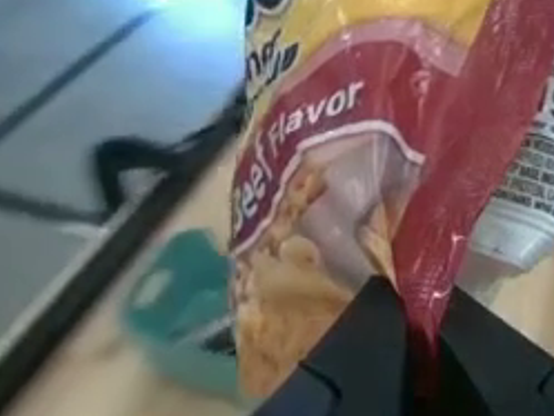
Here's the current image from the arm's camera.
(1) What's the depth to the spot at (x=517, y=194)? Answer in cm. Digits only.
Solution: 10.9
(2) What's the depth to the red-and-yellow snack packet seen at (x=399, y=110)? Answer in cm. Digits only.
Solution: 10.3
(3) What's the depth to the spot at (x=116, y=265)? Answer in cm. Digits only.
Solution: 58.7
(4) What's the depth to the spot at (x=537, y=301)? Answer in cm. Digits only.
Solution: 51.7
